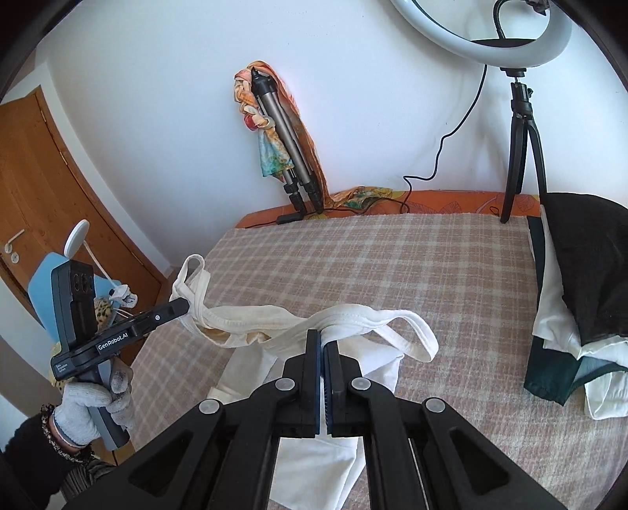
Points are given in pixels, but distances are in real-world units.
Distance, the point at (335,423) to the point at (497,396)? 18.5 centimetres
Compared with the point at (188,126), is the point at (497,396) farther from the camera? No
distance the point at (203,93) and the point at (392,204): 50.8 centimetres
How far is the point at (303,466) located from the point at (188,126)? 76.1 centimetres
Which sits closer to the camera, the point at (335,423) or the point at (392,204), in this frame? The point at (335,423)
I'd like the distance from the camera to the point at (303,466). 18.0 centimetres
